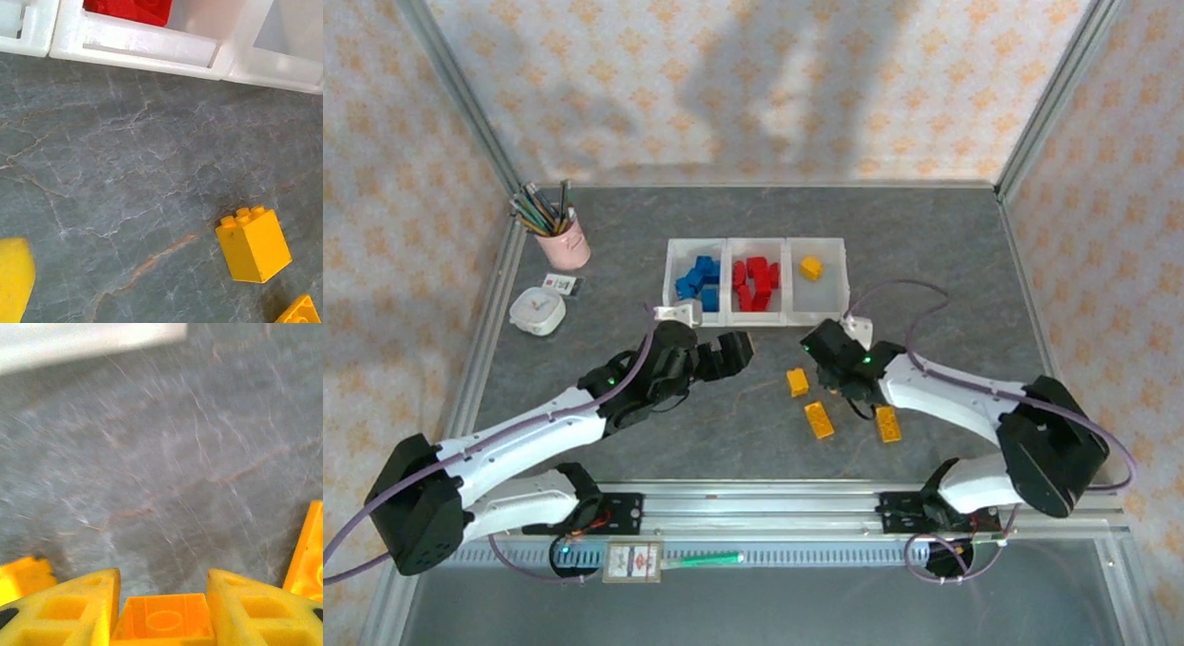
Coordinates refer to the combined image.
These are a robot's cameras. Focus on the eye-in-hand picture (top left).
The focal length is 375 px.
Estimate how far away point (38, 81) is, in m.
0.22
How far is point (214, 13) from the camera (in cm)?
26.5
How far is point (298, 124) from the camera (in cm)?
35.3
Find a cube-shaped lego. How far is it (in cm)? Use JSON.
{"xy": [253, 245], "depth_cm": 24.3}
